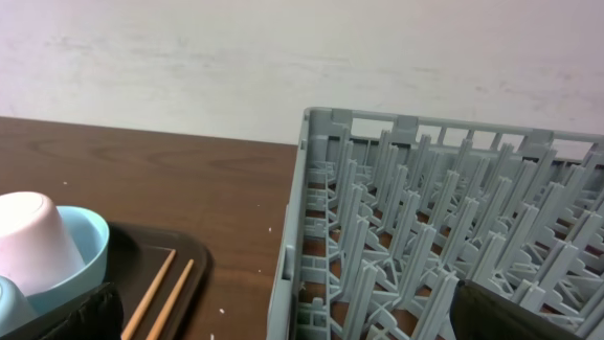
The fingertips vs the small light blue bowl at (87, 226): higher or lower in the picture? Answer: lower
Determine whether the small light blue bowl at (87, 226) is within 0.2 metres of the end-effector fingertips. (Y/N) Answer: N
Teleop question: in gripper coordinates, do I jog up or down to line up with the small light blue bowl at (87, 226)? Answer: down
